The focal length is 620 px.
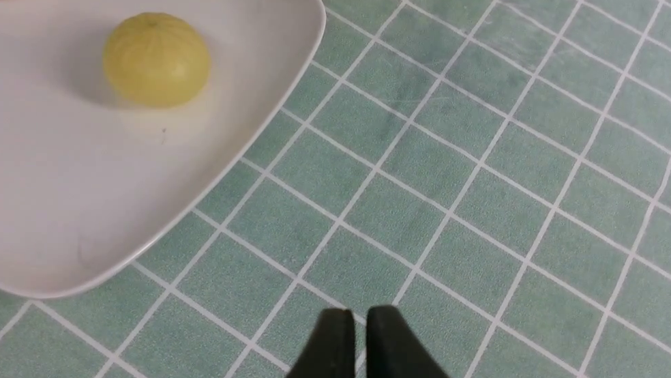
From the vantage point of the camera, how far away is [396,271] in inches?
12.70

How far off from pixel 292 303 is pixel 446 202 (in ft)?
0.34

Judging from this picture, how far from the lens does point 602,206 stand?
1.157 feet

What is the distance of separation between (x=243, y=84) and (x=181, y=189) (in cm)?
7.5

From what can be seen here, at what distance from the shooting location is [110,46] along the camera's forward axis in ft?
1.04

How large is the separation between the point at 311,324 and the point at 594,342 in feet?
0.47

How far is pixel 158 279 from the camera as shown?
30.9 cm

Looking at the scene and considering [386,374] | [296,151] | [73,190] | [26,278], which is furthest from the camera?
[296,151]

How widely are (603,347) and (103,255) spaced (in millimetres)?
254

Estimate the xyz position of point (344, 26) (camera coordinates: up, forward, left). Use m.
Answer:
(0.104, 0.397, -0.006)

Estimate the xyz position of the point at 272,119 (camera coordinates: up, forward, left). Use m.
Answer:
(0.041, 0.359, 0.037)

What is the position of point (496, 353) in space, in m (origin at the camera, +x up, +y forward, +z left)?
(-0.081, 0.307, -0.080)

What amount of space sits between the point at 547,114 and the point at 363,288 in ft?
0.53

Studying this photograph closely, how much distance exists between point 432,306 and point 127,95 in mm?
193

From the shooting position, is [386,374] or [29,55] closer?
[386,374]

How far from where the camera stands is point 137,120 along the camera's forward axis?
1.128ft

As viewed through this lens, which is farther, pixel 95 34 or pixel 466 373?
pixel 95 34

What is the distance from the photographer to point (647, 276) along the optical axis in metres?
0.33

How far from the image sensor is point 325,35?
392 mm

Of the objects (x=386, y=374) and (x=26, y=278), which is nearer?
(x=386, y=374)

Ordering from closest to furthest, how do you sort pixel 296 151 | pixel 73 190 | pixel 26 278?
pixel 26 278 < pixel 73 190 < pixel 296 151

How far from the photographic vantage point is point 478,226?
34.0 centimetres

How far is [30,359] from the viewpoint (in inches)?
11.29
